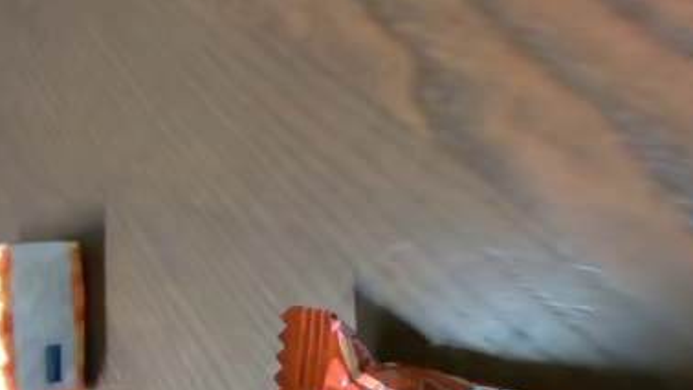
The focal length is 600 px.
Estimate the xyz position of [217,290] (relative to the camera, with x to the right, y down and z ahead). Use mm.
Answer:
(-34, 25, 156)

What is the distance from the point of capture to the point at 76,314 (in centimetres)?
19.9

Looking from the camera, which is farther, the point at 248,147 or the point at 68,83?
the point at 68,83

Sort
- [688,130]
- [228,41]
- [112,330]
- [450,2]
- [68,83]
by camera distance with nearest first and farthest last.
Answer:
[688,130] < [450,2] < [228,41] < [112,330] < [68,83]

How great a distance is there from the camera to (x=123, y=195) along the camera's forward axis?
0.19m

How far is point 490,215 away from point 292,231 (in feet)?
0.17

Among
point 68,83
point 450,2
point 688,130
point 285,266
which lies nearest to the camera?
point 688,130

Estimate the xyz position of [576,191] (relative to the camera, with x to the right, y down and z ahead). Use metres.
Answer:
(0.037, -0.001, 0.096)

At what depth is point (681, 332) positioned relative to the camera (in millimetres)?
83

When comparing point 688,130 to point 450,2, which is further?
point 450,2

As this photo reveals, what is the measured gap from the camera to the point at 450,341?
10.8cm

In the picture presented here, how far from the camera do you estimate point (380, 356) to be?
11.9 cm

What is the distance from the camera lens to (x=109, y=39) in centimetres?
20.9

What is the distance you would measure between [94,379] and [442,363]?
13.8cm

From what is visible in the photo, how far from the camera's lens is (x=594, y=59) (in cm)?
9.6

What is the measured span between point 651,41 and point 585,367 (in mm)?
51

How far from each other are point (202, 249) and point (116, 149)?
0.06 meters

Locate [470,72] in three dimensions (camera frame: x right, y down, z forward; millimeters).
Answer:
(23, -23, 112)

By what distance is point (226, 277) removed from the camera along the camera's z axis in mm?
154

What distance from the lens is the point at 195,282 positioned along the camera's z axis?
0.536 feet

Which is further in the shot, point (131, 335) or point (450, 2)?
point (131, 335)
